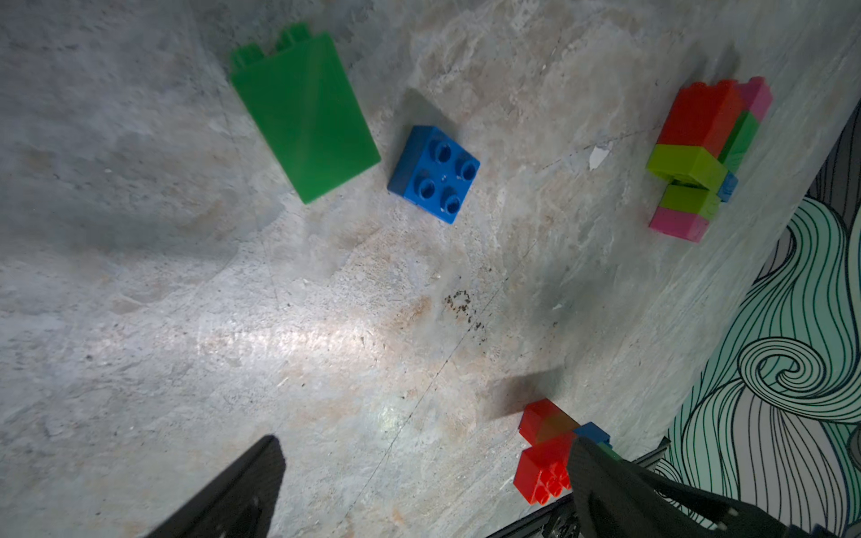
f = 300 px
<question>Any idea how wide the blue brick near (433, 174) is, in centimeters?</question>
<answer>3.6 centimeters</answer>
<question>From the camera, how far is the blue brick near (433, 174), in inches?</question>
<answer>5.4 inches</answer>
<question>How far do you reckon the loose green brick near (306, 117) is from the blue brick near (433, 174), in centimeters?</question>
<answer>6.0 centimeters</answer>
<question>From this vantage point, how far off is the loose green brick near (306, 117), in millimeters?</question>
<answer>96 millimeters</answer>
